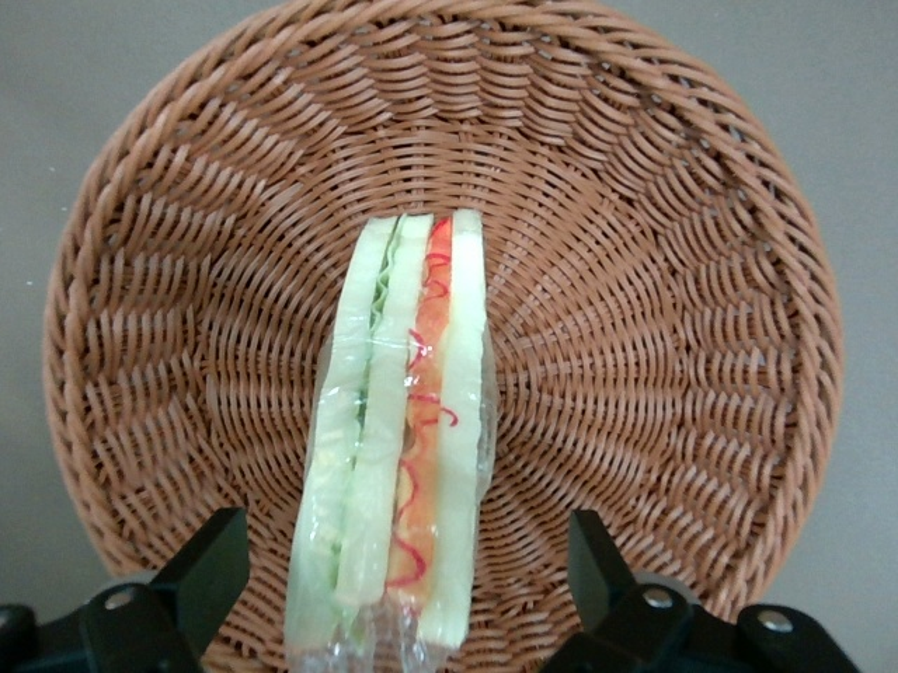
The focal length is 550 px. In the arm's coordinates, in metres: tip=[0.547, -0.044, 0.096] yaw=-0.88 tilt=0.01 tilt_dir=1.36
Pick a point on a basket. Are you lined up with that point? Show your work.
Basket: at (674, 281)
Going straight down, the gripper lands at: (412, 517)
Offset right in the image ≈ 0.108 m
Offset up in the image ≈ 0.066 m
Image right, in the arm's axes = (cos(yaw), sin(yaw)) = (cos(-0.88), sin(-0.88)) = (0.637, -0.771)
Image up, in the arm's axes = (-sin(yaw), cos(yaw)) = (0.771, 0.637)
Move = offset right × image right + offset up × image up = 0.108 × (0.637, -0.771) + 0.066 × (0.771, 0.637) = (0.120, -0.041) m
Target = tip + move = (0.547, -0.044) + (0.120, -0.041) = (0.667, -0.085) m
Length of the move = √(0.120² + (-0.041)²) = 0.127 m
Lined up (within 0.02 m)? 0.127 ≥ 0.02, so no
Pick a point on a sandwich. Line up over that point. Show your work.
Sandwich: at (400, 449)
Going straight down, the gripper lands at: (412, 517)
Offset right in the image ≈ -0.002 m
Offset up in the image ≈ 0.023 m
Image right, in the arm's axes = (cos(yaw), sin(yaw)) = (cos(-0.88), sin(-0.88)) = (0.637, -0.771)
Image up, in the arm's axes = (-sin(yaw), cos(yaw)) = (0.771, 0.637)
Move = offset right × image right + offset up × image up = -0.002 × (0.637, -0.771) + 0.023 × (0.771, 0.637) = (0.016, 0.016) m
Target = tip + move = (0.547, -0.044) + (0.016, 0.016) = (0.563, -0.028) m
Length of the move = √(0.016² + 0.016²) = 0.023 m
Lined up before the move (within 0.02 m)? 0.023 ≥ 0.02, so no
